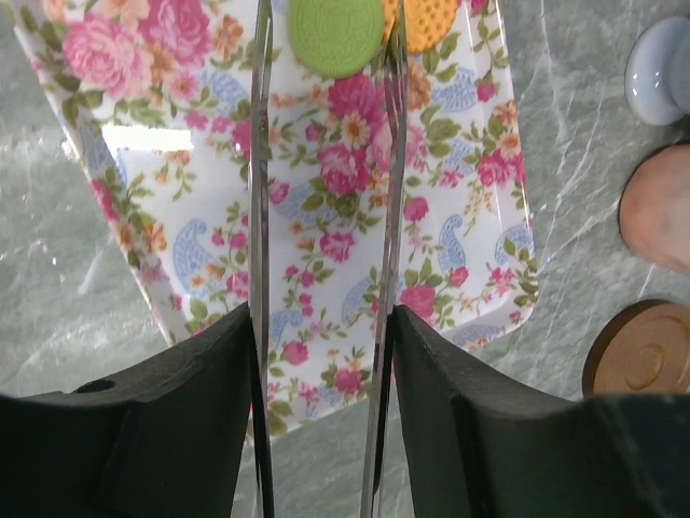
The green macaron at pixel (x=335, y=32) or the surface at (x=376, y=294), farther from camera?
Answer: The farther one is the surface at (x=376, y=294).
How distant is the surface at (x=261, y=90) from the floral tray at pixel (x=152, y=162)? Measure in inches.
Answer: Looks like 2.4 in.
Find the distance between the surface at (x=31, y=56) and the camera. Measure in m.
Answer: Around 0.163 m.
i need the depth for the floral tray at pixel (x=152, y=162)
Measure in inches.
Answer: Estimated at 7.7 in.
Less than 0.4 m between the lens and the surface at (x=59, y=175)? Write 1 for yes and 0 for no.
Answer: 1
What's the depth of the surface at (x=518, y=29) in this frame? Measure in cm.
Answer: Close to 23.6 cm.
